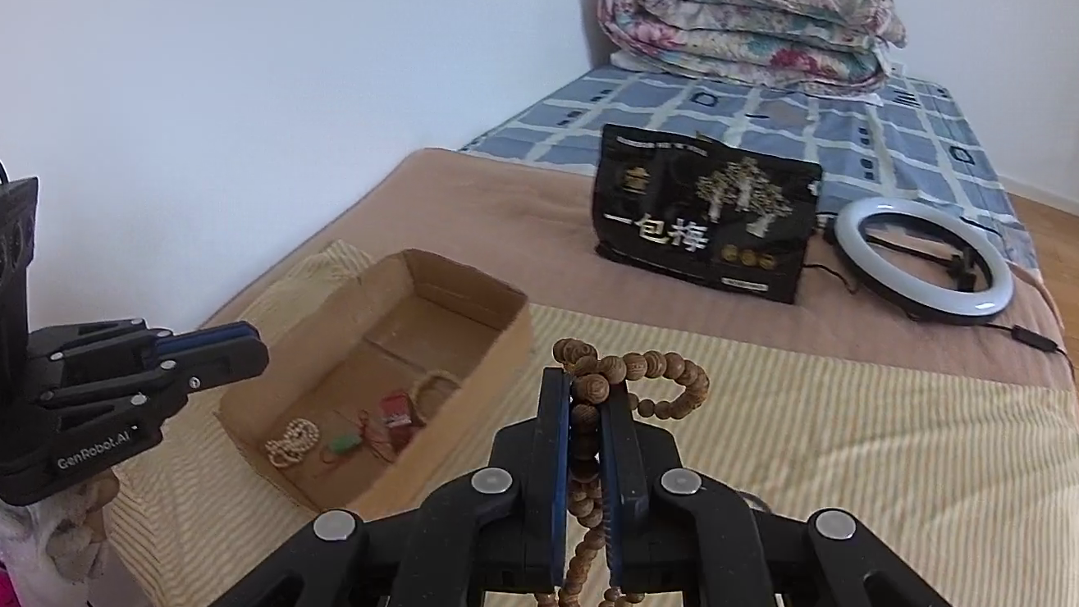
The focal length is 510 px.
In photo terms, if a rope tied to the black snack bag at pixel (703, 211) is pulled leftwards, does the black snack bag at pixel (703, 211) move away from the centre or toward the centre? toward the centre
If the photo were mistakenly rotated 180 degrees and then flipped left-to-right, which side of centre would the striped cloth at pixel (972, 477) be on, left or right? right
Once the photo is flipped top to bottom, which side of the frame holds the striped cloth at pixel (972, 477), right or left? right
